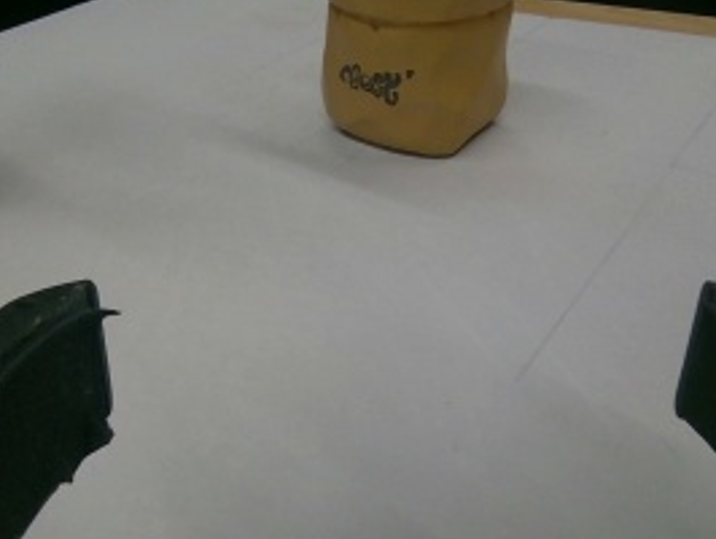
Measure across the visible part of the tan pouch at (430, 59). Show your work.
True size: about 7.8 cm
Edges: (324, 59), (504, 59)
Apparent size = 504 - 324 = 180 px
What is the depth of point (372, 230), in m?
0.223
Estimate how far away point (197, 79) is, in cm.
35.8
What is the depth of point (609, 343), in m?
0.170
